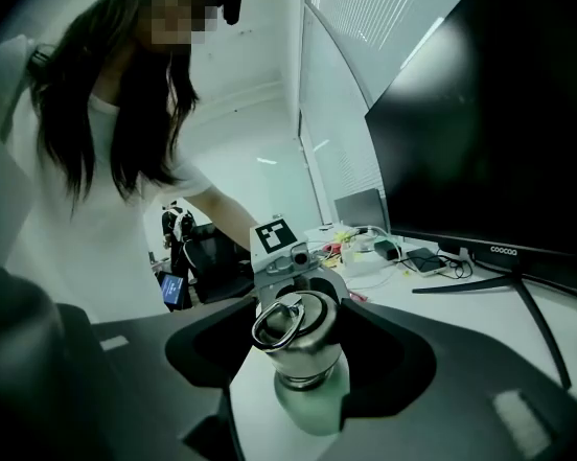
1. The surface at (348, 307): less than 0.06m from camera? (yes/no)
No
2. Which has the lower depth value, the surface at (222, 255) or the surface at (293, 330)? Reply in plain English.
Comparing how far the surface at (222, 255) and the surface at (293, 330) are from the camera, the nearer is the surface at (293, 330).
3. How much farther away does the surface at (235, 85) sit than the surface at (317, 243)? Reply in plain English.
The depth of the surface at (235, 85) exceeds that of the surface at (317, 243) by 1.1m.
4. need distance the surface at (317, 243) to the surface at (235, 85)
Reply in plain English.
The real-world distance between the surface at (317, 243) and the surface at (235, 85) is approximately 3.1m.
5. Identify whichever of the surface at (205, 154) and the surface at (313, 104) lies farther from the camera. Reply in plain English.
Looking at the surface at (205, 154) and the surface at (313, 104), the one further back is the surface at (205, 154).
